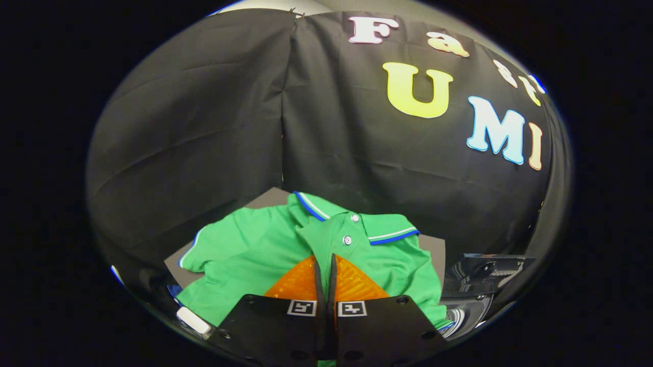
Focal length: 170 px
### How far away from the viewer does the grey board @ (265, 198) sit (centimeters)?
The camera sees the grey board @ (265, 198) at a depth of 35.3 cm.

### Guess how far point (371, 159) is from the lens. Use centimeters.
The distance from the camera to point (371, 159) is 73.6 cm.

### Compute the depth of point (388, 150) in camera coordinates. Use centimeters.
Seen from the camera, point (388, 150) lies at a depth of 69.1 cm.

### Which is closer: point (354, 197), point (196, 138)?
Of point (354, 197) and point (196, 138), the shallower in depth is point (196, 138).

